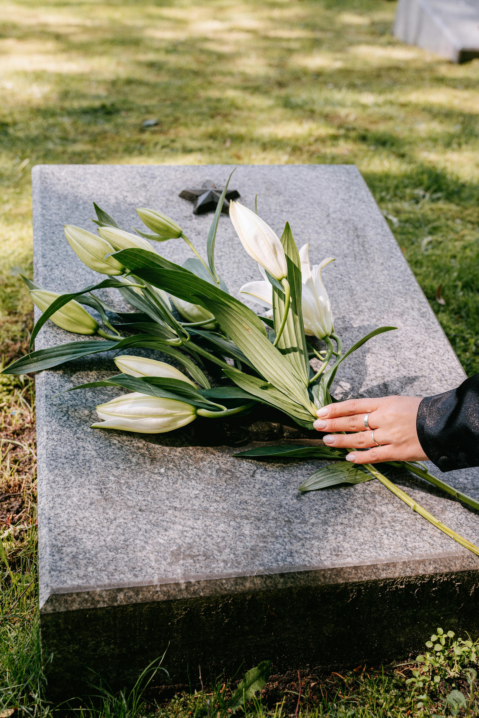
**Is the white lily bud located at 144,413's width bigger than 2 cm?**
yes

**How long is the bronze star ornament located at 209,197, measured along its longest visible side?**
~9.9 cm

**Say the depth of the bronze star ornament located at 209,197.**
~130.2 cm

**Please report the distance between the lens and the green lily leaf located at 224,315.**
~84.2 cm

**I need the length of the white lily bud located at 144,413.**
~10.4 cm

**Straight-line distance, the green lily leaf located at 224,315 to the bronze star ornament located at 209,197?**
~50.9 cm

